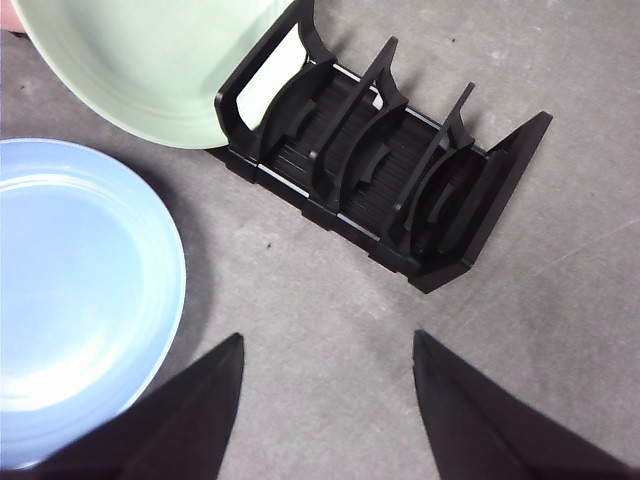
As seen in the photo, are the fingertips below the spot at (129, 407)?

no

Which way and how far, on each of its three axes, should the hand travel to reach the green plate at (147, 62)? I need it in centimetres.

left: 11.4 / up: 7.2 / forward: 20.3

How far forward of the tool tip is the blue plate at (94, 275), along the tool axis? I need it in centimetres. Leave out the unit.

16.2

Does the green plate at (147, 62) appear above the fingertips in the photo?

yes

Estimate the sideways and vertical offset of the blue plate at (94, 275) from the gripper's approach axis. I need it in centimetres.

left: 15.2 / down: 5.7

